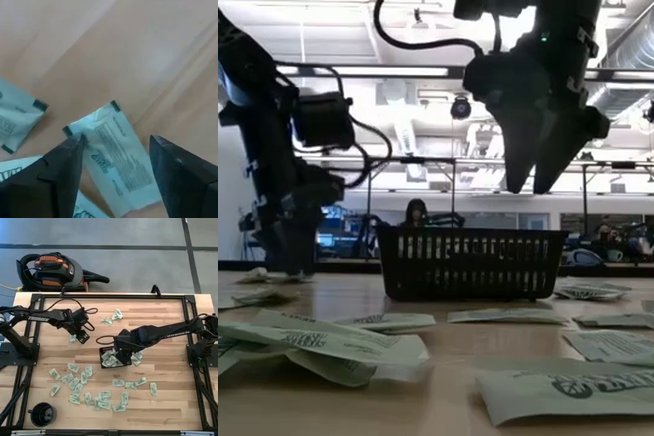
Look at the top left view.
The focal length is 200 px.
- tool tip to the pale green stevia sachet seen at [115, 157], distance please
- 0.8 centimeters
